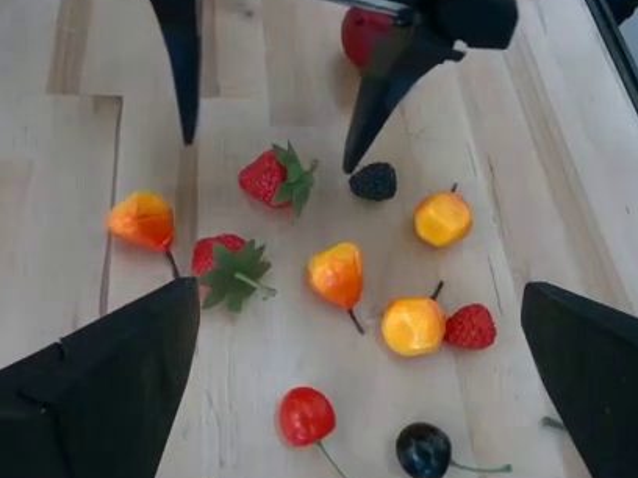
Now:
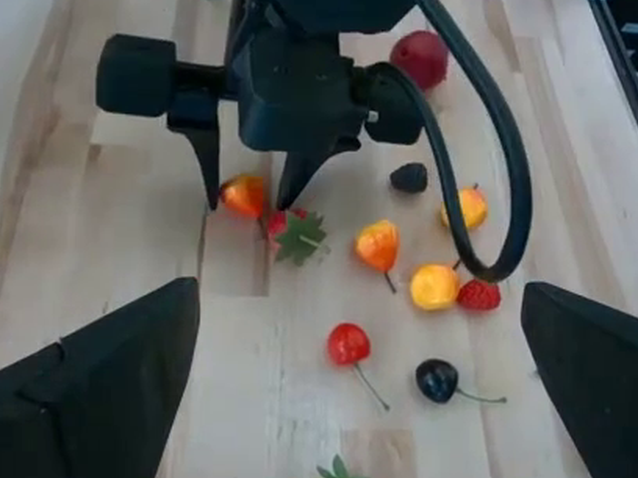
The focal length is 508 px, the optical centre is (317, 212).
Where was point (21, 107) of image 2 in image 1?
out of view
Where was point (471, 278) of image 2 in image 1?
[457, 308]
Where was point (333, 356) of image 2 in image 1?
[287, 435]
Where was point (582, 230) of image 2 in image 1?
[581, 234]
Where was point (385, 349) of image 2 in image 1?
[354, 414]
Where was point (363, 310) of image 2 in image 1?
[323, 363]
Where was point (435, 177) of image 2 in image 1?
[405, 179]
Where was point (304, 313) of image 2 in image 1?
[246, 374]
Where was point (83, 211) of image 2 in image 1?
out of view
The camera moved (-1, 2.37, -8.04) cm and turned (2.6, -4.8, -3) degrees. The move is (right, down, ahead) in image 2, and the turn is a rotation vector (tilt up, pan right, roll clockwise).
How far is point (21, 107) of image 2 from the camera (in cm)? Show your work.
In image 1: out of view, so can't triangulate
Estimated depth ≈ 36.7 cm
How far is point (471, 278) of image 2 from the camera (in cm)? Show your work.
In image 1: (457, 308)
Lens distortion: small
With the camera's turn undone = (457, 308) rotated by (-2.6, 4.8, 3) degrees = (500, 344)
Shift in y = 344 - 278 = 66 px
Pixels from centre = 344 - 212 = 132 px
Depth = (focal length × move down - pixels from centre × move ahead) / shift = (508 × 2.37 - 132 × (-8.04)) / 66 = (1203.96 - (-1061.28)) / 66 = 2265.24 / 66 = 34.3 cm
